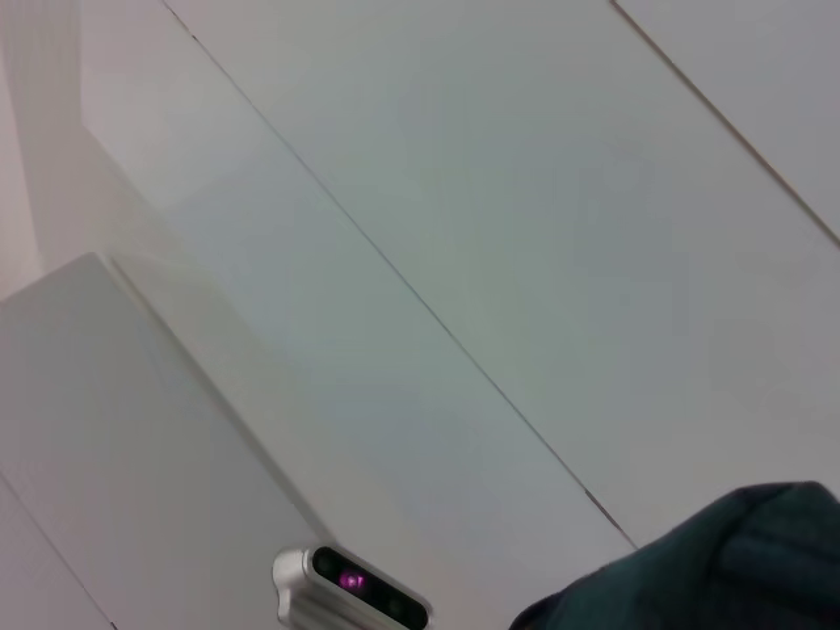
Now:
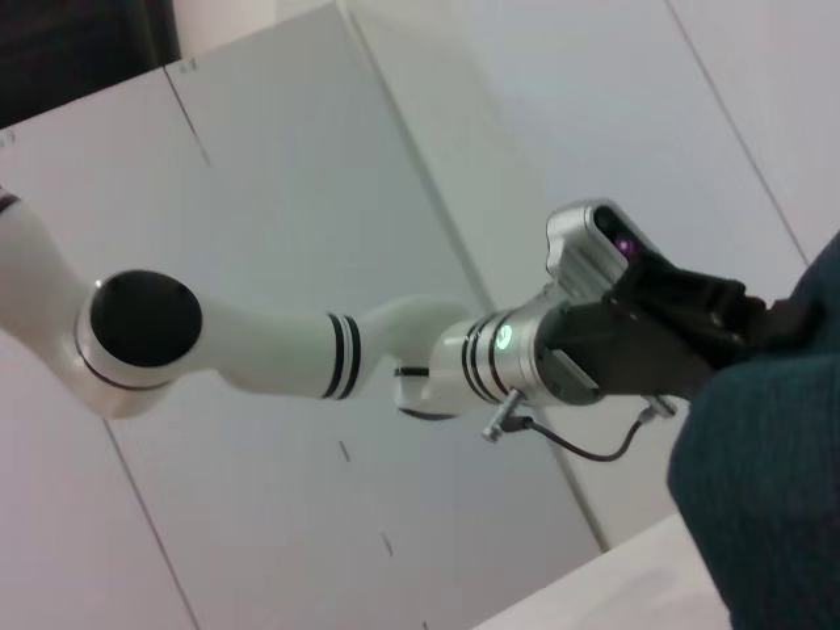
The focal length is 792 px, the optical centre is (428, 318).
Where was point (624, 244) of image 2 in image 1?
[351, 581]
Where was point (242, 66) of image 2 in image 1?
[1, 330]
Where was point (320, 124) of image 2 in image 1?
[99, 371]
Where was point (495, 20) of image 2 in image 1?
[243, 266]
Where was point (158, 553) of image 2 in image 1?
out of view
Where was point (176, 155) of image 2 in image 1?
out of view
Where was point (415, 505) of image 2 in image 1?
out of view
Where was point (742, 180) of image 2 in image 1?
[494, 402]
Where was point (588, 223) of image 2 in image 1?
[308, 572]
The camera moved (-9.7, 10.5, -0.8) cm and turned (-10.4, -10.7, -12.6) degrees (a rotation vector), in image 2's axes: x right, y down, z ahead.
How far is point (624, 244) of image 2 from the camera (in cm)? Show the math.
Same point in image 1: (351, 581)
Lens distortion: small
Corrected for the turn = (351, 581) rotated by (10.4, 10.7, 12.6) degrees = (461, 423)
Shift in y = 423 - 244 = 179 px
Pixels from centre = 423 - 318 = 105 px
Depth = (focal length × move down - pixels from centre × move ahead) / shift = (792 × 10.5 - 105 × (-0.8)) / 179 = (8316 - (-84)) / 179 = 8400 / 179 = 46.9 cm
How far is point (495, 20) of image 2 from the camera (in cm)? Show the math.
Same point in image 1: (243, 266)
Lens distortion: small
Corrected for the turn = (243, 266) rotated by (10.4, 10.7, 12.6) degrees = (422, 98)
Shift in y = 98 - 20 = 78 px
Pixels from centre = 98 - 318 = -220 px
Depth = (focal length × move down - pixels from centre × move ahead) / shift = (792 × 10.5 - (-220) × (-0.8)) / 78 = (8316 - 176) / 78 = 8140 / 78 = 104.4 cm
